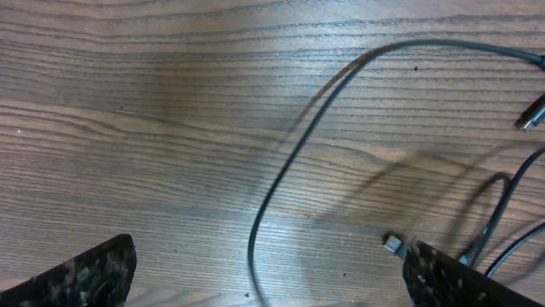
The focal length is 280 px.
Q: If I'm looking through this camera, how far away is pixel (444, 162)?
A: Its depth is about 23 cm.
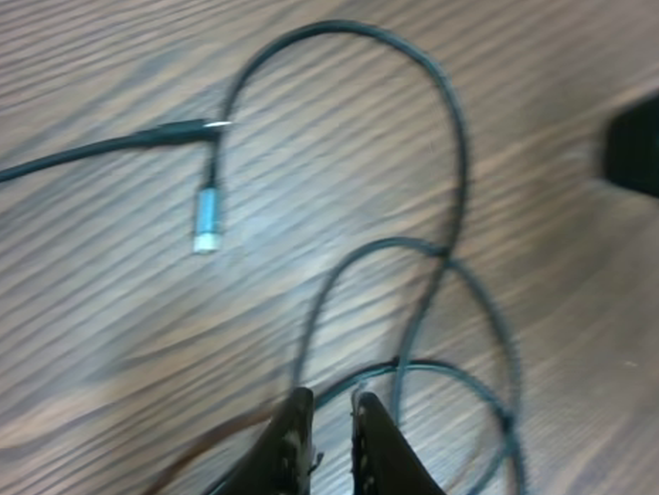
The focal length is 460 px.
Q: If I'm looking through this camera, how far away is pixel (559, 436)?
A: Its depth is about 24 cm.
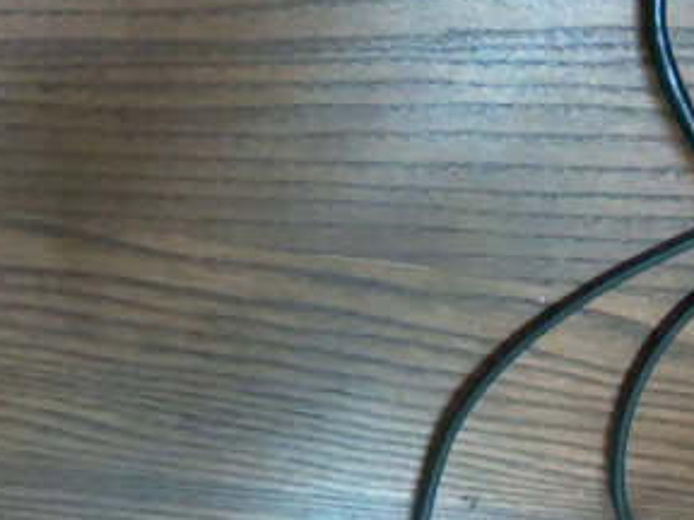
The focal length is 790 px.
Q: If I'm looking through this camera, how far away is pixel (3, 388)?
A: Its depth is about 22 cm.
